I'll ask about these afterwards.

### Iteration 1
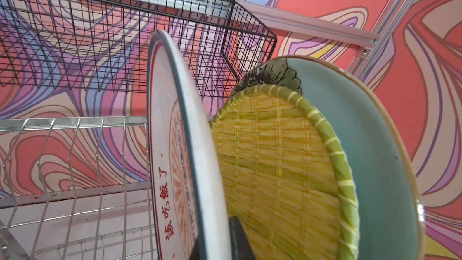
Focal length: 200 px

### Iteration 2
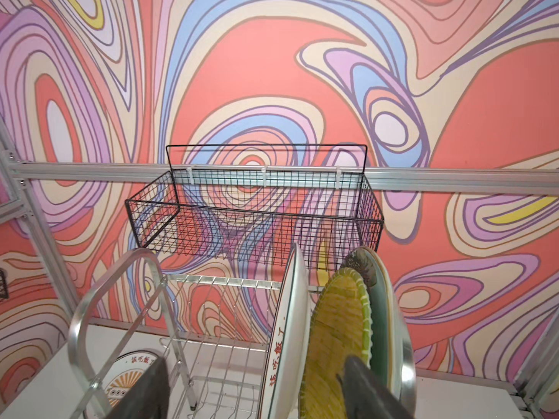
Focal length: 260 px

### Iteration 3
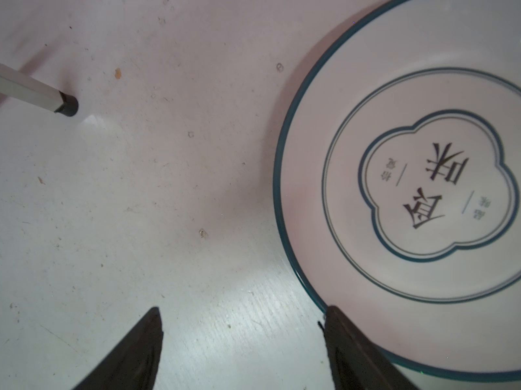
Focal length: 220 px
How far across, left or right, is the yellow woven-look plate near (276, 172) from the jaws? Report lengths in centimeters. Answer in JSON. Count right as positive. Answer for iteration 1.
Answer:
{"right_cm": 5.0}
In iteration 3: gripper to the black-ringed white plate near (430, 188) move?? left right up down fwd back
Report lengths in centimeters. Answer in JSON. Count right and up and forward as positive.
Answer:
{"right_cm": 11.9, "up_cm": 3.0, "forward_cm": 5.9}
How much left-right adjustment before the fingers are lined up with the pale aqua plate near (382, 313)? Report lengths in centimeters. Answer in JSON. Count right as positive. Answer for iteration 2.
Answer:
{"right_cm": 10.1}
